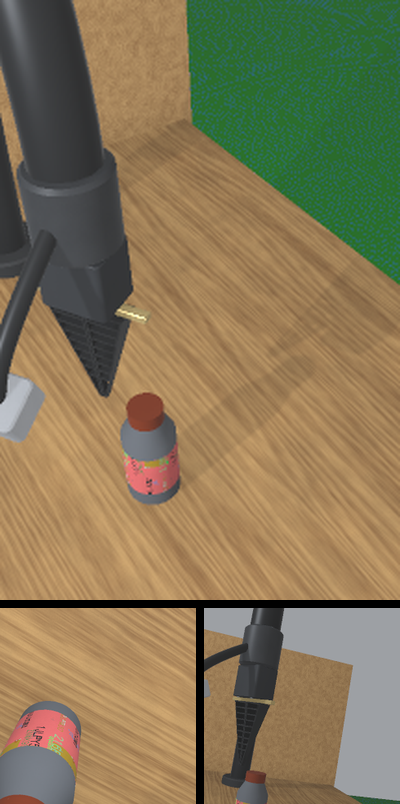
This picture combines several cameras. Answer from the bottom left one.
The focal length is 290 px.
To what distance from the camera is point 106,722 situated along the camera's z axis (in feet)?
0.700

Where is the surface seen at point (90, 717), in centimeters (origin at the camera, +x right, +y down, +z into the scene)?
(-0.5, 0.9, 21.2)

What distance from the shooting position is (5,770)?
0.140 metres

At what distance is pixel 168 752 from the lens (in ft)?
0.734

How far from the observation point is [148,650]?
0.628 feet

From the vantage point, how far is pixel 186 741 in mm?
220

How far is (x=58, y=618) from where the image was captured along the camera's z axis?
18.3cm

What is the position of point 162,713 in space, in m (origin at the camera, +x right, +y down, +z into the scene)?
(0.046, 0.006, 0.210)

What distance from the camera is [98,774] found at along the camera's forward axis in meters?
0.232

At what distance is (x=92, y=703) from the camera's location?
0.207 meters

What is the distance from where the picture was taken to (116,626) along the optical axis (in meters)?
0.185
